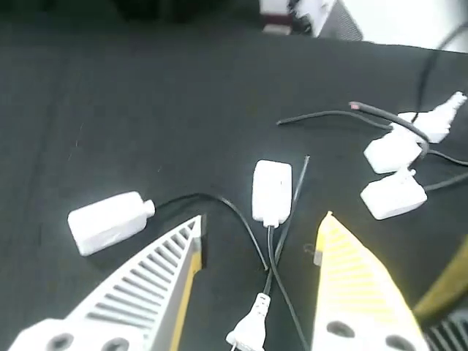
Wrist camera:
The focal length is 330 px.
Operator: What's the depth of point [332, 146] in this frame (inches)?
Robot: Maybe 13.3 in.
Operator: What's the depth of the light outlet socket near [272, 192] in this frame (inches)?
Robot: Maybe 10.7 in.
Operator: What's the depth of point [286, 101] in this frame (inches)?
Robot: Maybe 14.5 in.
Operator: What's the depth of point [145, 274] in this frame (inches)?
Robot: Maybe 3.6 in.
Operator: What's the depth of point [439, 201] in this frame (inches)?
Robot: Maybe 12.4 in.
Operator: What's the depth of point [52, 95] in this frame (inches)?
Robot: Maybe 12.9 in.
